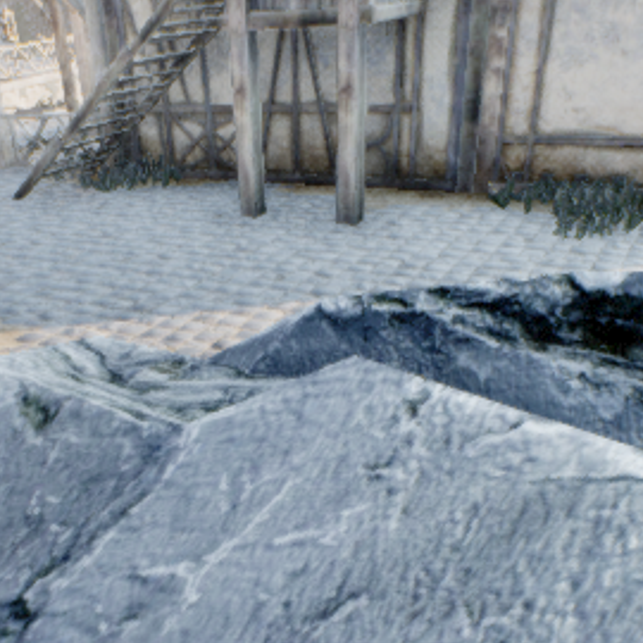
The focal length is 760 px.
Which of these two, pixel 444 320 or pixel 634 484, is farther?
pixel 444 320

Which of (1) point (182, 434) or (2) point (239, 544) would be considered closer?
(2) point (239, 544)

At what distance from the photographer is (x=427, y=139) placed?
1115cm

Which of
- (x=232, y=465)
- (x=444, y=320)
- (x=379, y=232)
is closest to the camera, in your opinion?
(x=232, y=465)

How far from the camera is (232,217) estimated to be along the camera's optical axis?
10.5 m

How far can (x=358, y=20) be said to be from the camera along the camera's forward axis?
29.9 feet

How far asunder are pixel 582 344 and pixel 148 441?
157cm

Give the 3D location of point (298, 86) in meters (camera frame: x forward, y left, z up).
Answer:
(11.68, 0.41, 3.11)

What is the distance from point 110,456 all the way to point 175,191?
410 inches

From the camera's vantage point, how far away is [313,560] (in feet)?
5.91

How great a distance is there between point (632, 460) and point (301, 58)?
10.4m

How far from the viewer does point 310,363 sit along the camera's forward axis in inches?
114

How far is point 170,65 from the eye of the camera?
40.8 feet

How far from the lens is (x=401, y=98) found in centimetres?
1114

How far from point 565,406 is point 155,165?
1144 cm

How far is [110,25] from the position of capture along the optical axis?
12.6 metres

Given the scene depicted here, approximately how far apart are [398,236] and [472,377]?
22.1 feet

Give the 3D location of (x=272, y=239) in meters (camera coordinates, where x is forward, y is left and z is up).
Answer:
(9.47, 0.63, 0.88)

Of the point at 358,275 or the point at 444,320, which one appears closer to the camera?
the point at 444,320

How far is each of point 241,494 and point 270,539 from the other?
0.16m

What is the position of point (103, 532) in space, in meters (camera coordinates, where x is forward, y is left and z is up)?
(1.94, 0.59, -0.57)

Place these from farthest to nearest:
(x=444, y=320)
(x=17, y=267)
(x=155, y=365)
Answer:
(x=17, y=267)
(x=155, y=365)
(x=444, y=320)

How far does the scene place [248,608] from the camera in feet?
5.75
